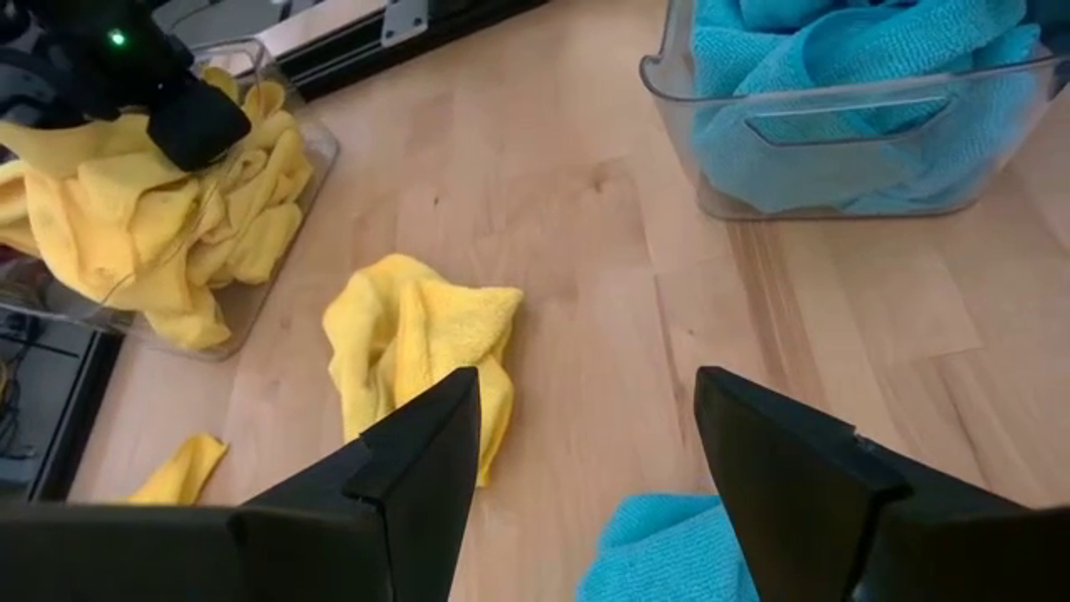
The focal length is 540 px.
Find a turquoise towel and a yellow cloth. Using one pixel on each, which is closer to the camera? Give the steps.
Turquoise towel: pixel (886, 151), depth: about 23.2 cm
Yellow cloth: pixel (173, 487), depth: about 36.7 cm
Depths: 23.2 < 36.7
Closer to the camera: turquoise towel
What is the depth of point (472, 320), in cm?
32.6
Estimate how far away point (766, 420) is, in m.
0.079
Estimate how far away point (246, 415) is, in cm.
39.8
